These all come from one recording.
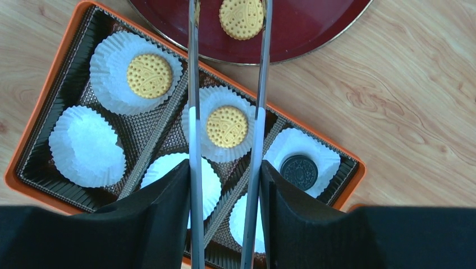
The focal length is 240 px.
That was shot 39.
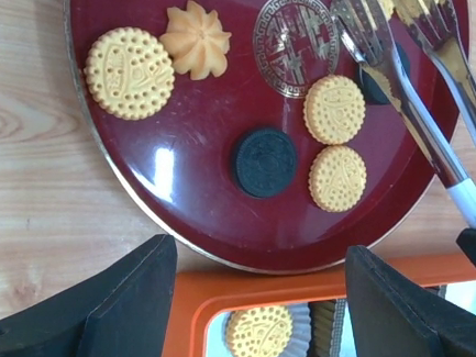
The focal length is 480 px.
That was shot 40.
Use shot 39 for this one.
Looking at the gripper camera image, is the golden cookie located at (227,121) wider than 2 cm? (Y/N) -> Y
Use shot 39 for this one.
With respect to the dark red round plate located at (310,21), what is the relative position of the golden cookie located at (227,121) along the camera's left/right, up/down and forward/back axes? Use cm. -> 9.4 cm to the left; 11.3 cm down; 0.6 cm forward
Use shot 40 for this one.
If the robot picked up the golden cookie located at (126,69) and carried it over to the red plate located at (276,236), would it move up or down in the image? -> down
